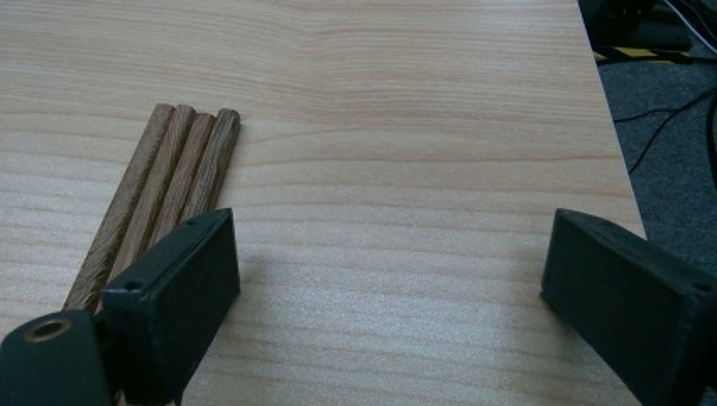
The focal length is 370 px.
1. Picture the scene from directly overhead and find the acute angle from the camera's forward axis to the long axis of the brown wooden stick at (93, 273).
Approx. 7 deg.
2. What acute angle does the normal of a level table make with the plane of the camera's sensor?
Approx. 62 deg.
